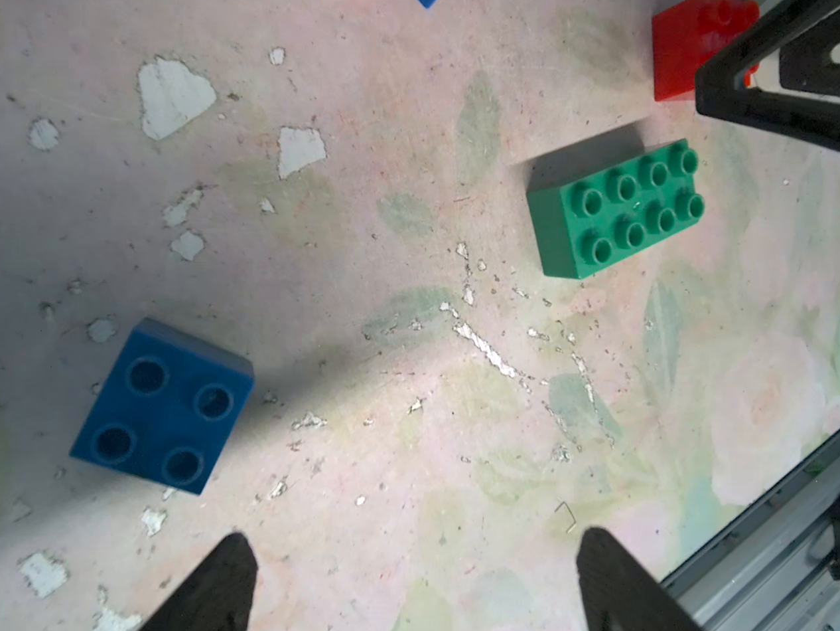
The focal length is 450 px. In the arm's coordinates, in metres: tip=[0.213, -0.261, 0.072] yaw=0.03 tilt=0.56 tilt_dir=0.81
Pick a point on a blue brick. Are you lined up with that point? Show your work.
Blue brick: at (170, 402)
Where the gripper would land: (345, 432)
Offset right in the picture ≈ -0.048 m
Offset up in the picture ≈ 0.022 m
Picture right, in the arm's axes = (cos(yaw), sin(yaw)) = (cos(0.03), sin(0.03)) = (1.000, 0.030)
Picture up, in the arm's axes = (-sin(yaw), cos(yaw)) = (-0.030, 1.000)
Move = offset right × picture right + offset up × picture up = -0.048 × (1.000, 0.030) + 0.022 × (-0.030, 1.000) = (-0.049, 0.021) m
New position = tip + move = (0.213, -0.261) + (-0.049, 0.021) = (0.164, -0.240) m
Length of the move = √((-0.049)² + 0.021²) = 0.053 m
Lined up (within 0.02 m)? 0.053 ≥ 0.02, so no
